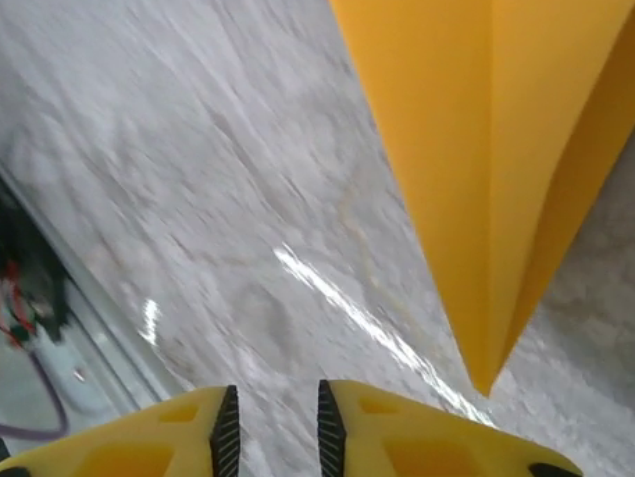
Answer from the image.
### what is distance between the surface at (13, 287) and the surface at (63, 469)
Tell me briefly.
The distance is about 365 millimeters.

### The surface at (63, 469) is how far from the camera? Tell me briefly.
It's about 63 millimeters away.

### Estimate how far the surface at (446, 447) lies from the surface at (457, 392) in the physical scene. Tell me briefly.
54 millimeters or so.

